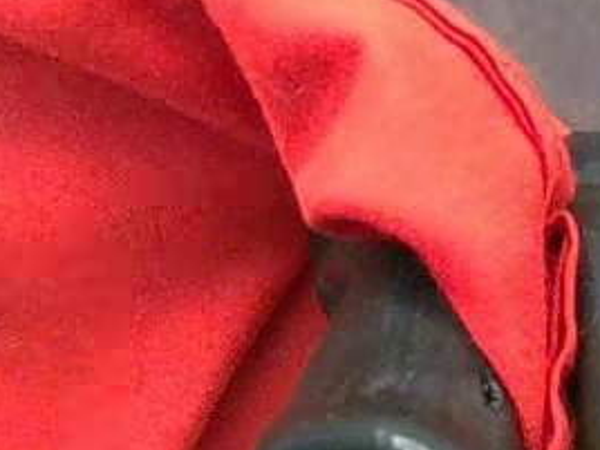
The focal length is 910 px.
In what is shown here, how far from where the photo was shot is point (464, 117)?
0.07 m

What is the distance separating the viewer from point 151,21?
84 millimetres

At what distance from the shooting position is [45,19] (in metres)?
0.09

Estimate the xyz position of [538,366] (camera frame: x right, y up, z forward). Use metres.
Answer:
(0.016, -0.009, 0.061)

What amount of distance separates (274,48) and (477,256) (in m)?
0.02

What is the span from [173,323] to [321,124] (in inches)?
1.75

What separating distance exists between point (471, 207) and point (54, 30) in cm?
4.7

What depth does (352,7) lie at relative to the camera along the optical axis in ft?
0.23

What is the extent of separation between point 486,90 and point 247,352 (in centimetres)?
4.9

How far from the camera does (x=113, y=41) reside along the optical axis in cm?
8.7

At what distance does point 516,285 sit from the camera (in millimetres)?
61

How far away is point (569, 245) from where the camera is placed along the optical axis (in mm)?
65

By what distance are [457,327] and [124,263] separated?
0.180 feet

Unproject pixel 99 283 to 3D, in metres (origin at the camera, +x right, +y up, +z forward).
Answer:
(-0.023, -0.006, 0.108)

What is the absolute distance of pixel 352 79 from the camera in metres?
0.07

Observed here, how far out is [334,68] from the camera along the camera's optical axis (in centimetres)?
6.9

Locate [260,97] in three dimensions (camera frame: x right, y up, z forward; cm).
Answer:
(-0.3, 1.1, 7.6)
